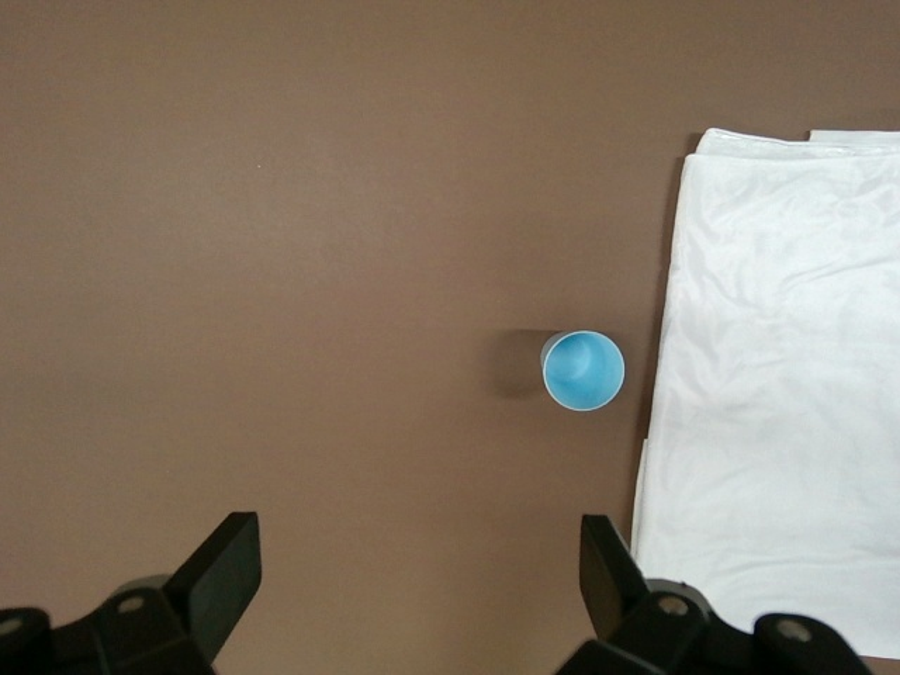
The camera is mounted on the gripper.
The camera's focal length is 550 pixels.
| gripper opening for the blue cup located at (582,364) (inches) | 3.4 |
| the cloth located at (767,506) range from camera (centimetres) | 60.2 |
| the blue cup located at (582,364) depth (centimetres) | 57.3 |
